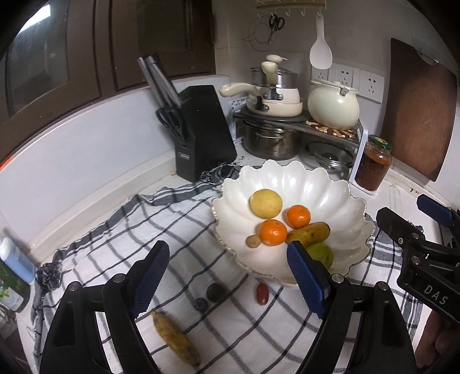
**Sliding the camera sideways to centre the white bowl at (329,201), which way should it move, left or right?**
right

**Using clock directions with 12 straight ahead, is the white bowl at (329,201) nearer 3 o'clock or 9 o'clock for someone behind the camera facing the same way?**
3 o'clock

